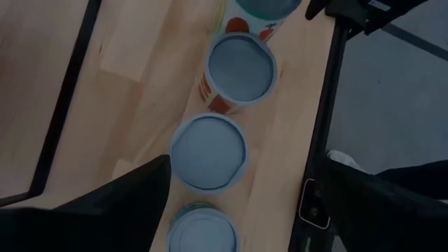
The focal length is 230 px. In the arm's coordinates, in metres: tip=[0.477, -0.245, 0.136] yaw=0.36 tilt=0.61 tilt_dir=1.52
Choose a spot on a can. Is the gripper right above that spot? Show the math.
Can: pixel (208, 152)
Spot straight below the gripper: (211, 170)
Error right in the picture ≈ -0.003 m
Error up in the picture ≈ 0.015 m
Picture right, in the arm's axes = (cos(yaw), sin(yaw)) = (cos(0.36), sin(0.36)) = (0.936, 0.352)
Picture up, in the arm's axes = (-sin(yaw), cos(yaw)) = (-0.352, 0.936)
Move = error right · picture right + error up · picture up = -0.003 · (0.936, 0.352) + 0.015 · (-0.352, 0.936) = (-0.008, 0.013) m
New position = tip + move = (0.477, -0.245) + (-0.008, 0.013) = (0.469, -0.232) m
Distance to move = √((-0.008)² + 0.013²) = 0.015 m
Lined up (within 0.02 m)? 0.015 < 0.02, so yes
